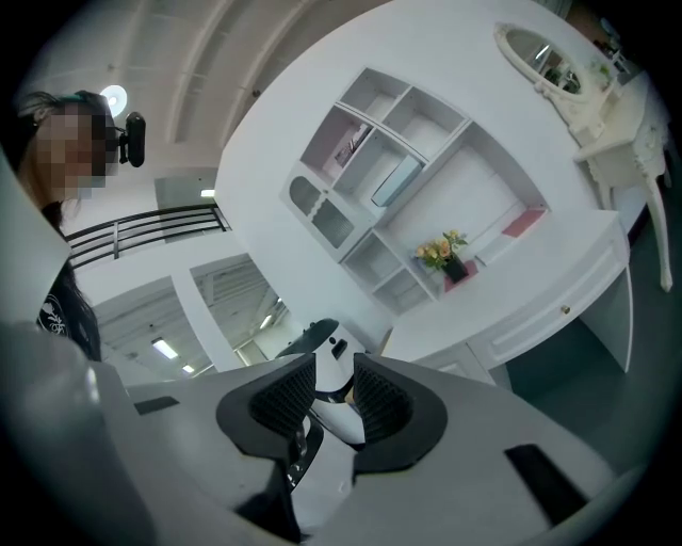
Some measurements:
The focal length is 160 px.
[INFO] the point at (x=220, y=316) z distance from camera (m): 2.92
[INFO] the point at (x=281, y=322) z distance from camera (m): 5.74
[INFO] the point at (x=233, y=185) z distance from camera (m): 1.80
